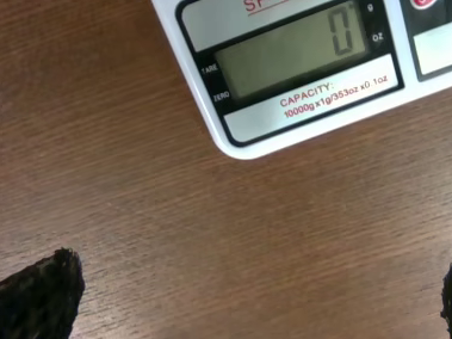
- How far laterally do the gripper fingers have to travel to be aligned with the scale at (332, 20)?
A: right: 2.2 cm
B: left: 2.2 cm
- A: right: 2.2 cm
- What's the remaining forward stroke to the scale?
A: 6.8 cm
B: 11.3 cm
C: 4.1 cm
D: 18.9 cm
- A: 6.8 cm
